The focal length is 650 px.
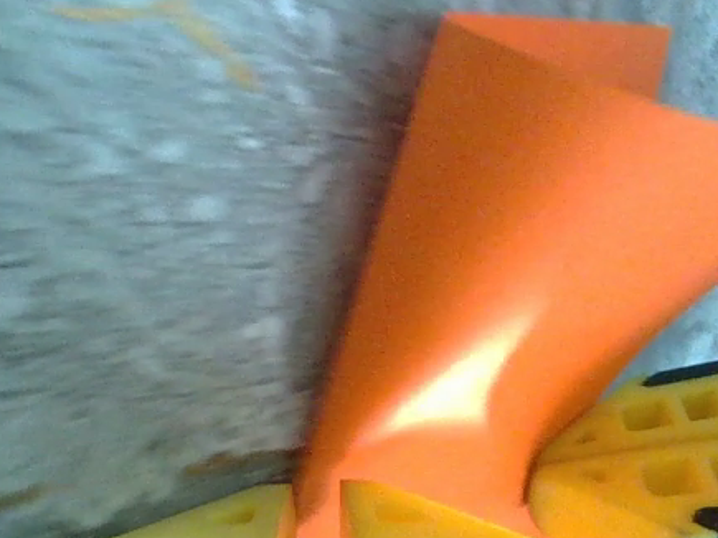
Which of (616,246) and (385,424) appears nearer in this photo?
(385,424)

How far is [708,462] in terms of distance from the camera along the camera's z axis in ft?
0.443

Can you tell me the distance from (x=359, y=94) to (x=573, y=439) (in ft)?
0.351

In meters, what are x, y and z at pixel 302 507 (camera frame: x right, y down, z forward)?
(-0.008, 0.034, 0.092)

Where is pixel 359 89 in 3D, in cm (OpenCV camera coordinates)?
(0.0, -2.2, 7.9)

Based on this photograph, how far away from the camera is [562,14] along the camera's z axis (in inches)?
4.20

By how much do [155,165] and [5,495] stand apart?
3.6 cm

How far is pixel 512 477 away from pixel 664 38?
3.80 inches

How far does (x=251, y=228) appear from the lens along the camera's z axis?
73mm

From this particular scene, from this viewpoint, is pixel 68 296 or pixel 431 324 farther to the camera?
pixel 431 324

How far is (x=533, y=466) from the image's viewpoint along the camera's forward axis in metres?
0.150

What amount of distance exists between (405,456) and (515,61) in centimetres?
6.3

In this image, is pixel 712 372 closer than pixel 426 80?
No

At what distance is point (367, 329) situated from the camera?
8.9cm

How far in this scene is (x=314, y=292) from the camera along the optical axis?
0.084 meters

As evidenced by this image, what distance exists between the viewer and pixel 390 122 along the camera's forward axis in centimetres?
8.5

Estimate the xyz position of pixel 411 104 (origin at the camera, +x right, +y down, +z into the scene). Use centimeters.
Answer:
(0.7, -2.2, 8.7)

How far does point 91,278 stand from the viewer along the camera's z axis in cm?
6.1

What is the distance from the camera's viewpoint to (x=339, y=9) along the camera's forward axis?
0.241 ft

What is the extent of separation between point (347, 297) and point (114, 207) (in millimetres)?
37

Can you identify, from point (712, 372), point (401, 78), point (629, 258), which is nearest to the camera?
point (401, 78)

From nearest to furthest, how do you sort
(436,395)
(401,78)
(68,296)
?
(68,296) < (401,78) < (436,395)

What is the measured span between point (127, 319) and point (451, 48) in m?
0.051
